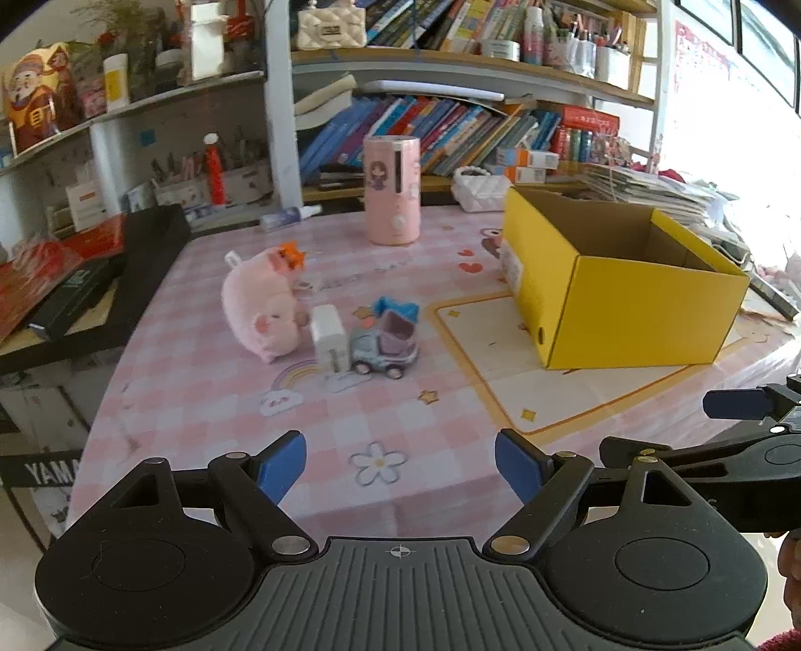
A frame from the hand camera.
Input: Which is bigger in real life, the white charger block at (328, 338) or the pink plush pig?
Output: pink plush pig
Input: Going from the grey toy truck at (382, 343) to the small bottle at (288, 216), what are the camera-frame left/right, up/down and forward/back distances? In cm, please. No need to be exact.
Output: 19 to the left; 23 up; 31 forward
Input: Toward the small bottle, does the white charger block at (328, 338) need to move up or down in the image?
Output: up
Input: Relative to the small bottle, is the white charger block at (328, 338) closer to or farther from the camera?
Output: closer
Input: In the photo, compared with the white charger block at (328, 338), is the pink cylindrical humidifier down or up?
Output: up
